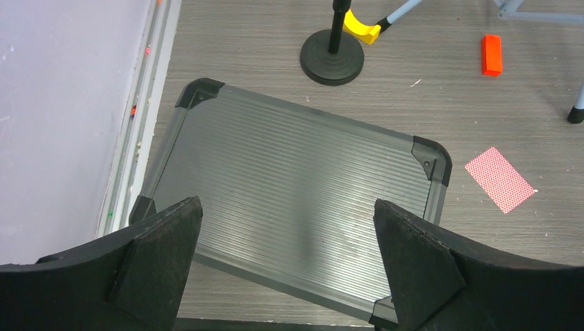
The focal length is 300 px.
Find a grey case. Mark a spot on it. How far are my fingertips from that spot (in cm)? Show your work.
Where the fingertips would meet: pixel (285, 203), depth ~ 14.9 cm
Grey case: pixel (288, 168), depth ~ 33.4 cm
Ahead = object depth - fingertip depth = 33.4 - 14.9 = 18.5 cm
Right of the fingertips ~ 0.0 cm
Down from the fingertips ~ -1.6 cm
Distance = sqrt(ahead**2 + right**2 + down**2) = sqrt(18.5**2 + 0.0**2 + (-1.6)**2) = 18.6 cm
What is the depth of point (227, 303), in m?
0.39
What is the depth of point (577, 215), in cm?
42.7
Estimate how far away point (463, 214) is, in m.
0.43
